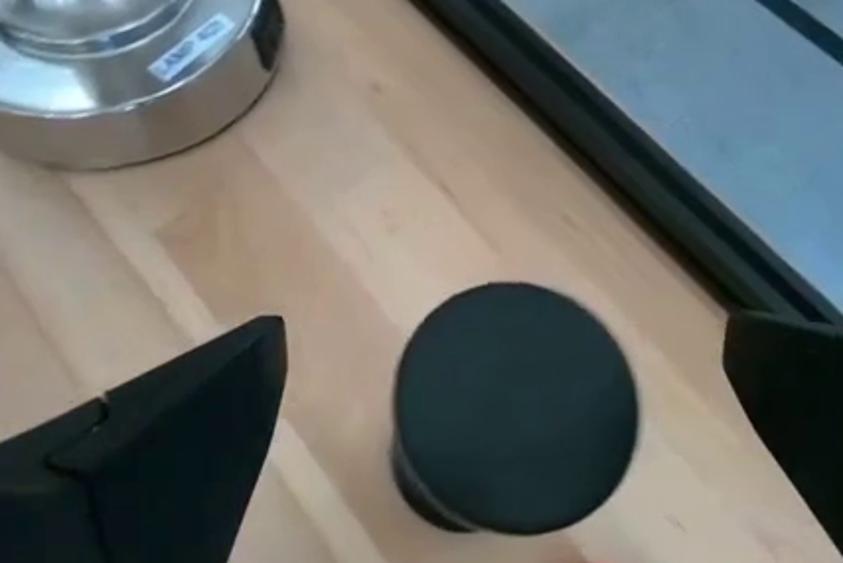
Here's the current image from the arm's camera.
> teleop here, will the dark cylinder fit between the pads at 10 cm open?
Yes
> Please tell me the depth of the dark cylinder as seen from the camera. Round it. Use a full sentence.
From the look of it, the dark cylinder is 12 cm from the camera.
